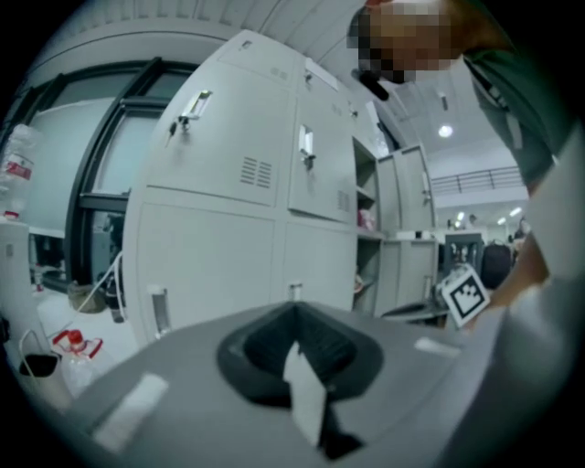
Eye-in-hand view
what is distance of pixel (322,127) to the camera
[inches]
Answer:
Around 15.9 inches
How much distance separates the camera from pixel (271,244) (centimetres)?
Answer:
Around 29.7 centimetres
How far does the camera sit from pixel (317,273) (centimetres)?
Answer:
Around 36.7 centimetres
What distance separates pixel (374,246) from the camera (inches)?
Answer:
Around 25.3 inches
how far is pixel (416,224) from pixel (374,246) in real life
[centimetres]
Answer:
Around 23.2 centimetres
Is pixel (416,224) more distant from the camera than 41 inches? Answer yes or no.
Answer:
No
